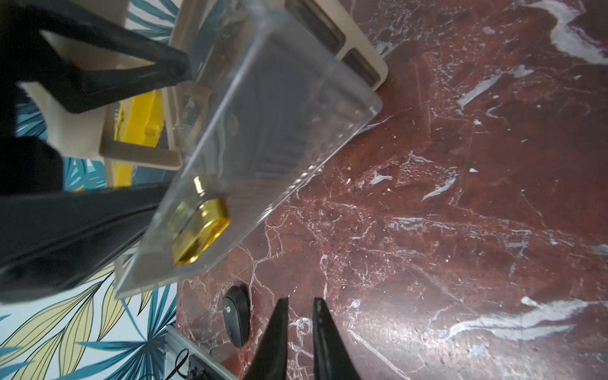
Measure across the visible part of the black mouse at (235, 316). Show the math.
Actual span ≈ 4.9 cm
Edge pixels: (223, 317), (249, 316)
Span in the image = √((249 - 223)² + (317 - 316)²) = 26 px
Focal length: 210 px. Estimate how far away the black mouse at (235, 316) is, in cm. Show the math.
Distance = focal length × actual span / span in the image = 210 × 4.9 / 26 = 39.6 cm
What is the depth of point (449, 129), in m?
0.205
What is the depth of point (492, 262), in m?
0.177
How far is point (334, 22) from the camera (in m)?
0.183
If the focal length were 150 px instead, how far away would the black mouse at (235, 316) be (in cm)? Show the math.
Distance = focal length × actual span / span in the image = 150 × 4.9 / 26 = 28.3 cm
